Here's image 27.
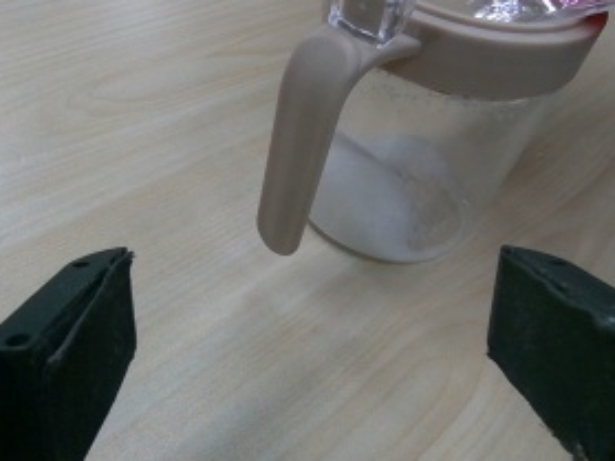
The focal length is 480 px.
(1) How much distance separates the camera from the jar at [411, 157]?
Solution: 0.153 metres
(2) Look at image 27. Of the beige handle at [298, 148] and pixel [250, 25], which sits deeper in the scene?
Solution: pixel [250, 25]
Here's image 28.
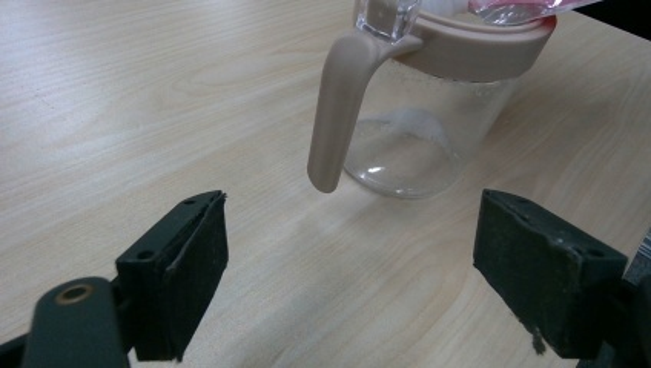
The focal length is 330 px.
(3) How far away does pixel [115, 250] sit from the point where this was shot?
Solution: 0.147 metres
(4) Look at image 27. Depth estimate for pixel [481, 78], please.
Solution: 0.124 metres
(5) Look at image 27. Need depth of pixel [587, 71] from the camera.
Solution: 0.334 metres
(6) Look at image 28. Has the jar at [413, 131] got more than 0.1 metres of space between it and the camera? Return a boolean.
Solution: true
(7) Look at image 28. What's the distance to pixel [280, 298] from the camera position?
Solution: 0.142 metres
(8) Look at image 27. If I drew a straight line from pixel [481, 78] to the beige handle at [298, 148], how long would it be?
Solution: 0.049 metres
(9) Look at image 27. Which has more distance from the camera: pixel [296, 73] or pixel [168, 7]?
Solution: pixel [168, 7]
